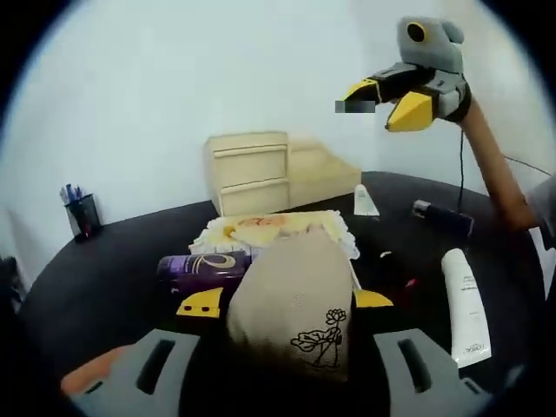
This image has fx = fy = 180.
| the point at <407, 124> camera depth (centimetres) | 9.8 |
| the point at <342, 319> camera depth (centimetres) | 7.1 |
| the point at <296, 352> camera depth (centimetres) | 6.0 |
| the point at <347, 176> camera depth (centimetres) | 40.7 |
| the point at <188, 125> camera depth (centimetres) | 39.9 |
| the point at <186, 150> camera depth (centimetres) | 41.5 |
